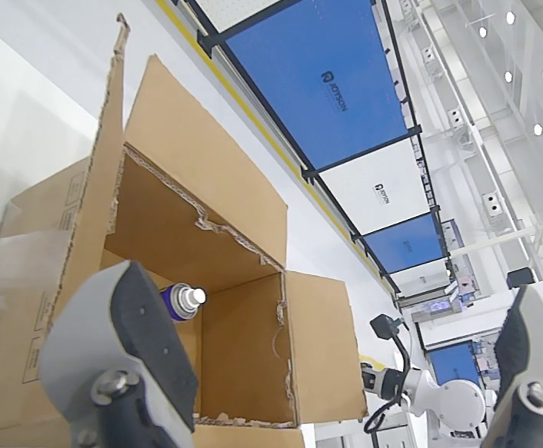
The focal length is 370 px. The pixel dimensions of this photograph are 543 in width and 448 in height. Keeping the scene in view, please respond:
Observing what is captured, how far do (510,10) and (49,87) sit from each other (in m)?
7.353

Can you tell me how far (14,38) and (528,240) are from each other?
22.304 feet

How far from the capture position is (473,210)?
587.4cm

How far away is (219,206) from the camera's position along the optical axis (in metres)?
0.464

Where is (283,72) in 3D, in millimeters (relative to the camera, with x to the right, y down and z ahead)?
(92, -1072, 2763)

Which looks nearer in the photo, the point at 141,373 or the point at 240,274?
the point at 141,373

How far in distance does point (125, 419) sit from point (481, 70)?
7894 millimetres

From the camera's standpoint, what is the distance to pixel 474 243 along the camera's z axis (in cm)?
576.4

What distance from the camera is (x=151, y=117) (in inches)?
15.87

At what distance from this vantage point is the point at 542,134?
5699 mm

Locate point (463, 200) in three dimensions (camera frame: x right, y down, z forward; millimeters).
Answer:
(3264, -436, 5949)

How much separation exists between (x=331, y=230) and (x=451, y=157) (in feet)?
11.408

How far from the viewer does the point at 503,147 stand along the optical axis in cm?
610.1

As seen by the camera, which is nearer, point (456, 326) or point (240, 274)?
point (240, 274)

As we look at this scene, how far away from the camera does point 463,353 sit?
586.6cm

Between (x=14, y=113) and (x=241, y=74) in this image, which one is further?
(x=241, y=74)

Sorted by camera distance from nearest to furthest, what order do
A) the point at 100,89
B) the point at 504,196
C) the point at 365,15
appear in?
the point at 100,89
the point at 365,15
the point at 504,196

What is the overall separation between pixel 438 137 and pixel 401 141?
10.876 ft

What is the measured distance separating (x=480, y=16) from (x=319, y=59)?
558.5 centimetres

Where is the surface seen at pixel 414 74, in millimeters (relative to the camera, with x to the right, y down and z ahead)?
(2436, -2560, 6266)

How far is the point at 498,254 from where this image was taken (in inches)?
227.66

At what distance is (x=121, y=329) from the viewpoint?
90 mm

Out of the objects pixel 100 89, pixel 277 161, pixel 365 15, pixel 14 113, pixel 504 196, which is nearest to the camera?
pixel 14 113
